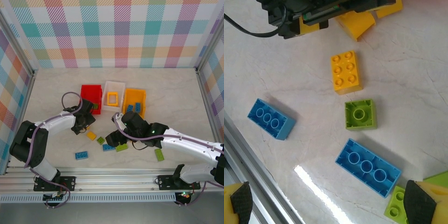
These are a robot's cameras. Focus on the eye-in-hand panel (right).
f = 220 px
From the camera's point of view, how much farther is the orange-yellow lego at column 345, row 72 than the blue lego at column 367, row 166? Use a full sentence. The orange-yellow lego at column 345, row 72 is farther from the camera than the blue lego at column 367, row 166 by 3.6 cm.
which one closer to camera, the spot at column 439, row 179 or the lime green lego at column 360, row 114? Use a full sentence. Between the spot at column 439, row 179 and the lime green lego at column 360, row 114, the one that comes first in depth is the spot at column 439, row 179.
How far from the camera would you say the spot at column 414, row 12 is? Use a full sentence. Along the camera's viewing axis, the spot at column 414, row 12 is 27.1 cm out.
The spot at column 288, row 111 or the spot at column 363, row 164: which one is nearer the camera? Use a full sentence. For the spot at column 288, row 111 versus the spot at column 363, row 164, closer to the camera is the spot at column 363, row 164.
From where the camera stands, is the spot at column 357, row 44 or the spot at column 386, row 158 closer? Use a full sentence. Of the spot at column 386, row 158 and the spot at column 357, row 44, the one nearer the lens is the spot at column 386, row 158.
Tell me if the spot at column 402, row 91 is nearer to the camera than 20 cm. No
